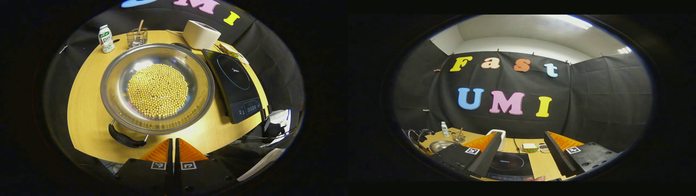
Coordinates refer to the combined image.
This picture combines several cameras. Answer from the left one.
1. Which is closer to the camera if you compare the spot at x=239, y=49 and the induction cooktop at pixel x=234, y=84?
The induction cooktop at pixel x=234, y=84
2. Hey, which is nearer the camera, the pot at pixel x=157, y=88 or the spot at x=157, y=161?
The spot at x=157, y=161
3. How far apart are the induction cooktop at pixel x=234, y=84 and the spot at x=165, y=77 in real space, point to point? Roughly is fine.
Roughly 24 cm
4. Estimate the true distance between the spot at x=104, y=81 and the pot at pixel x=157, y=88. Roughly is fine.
Roughly 15 cm
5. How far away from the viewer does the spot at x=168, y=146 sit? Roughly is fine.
Roughly 11 cm
